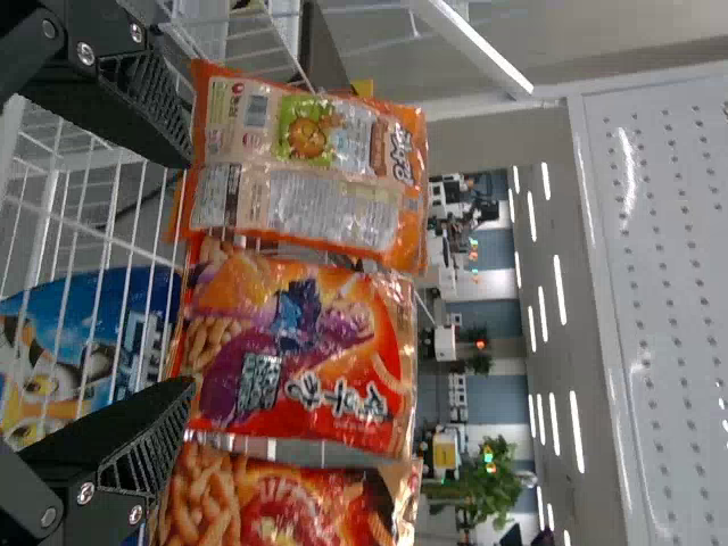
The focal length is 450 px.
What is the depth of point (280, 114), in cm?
37.6
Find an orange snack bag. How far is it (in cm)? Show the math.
Position in the image: (299, 349)
Opposite edges: (181, 330), (415, 363)
Span in the image = √((415 - 181)² + (363 - 330)²) = 236 px
Actual span ≈ 19.9 cm
Depth = focal length × actual span / span in the image = 450 × 19.9 / 236 = 37.9 cm
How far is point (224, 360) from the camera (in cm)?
34.1
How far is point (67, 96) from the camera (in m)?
0.106
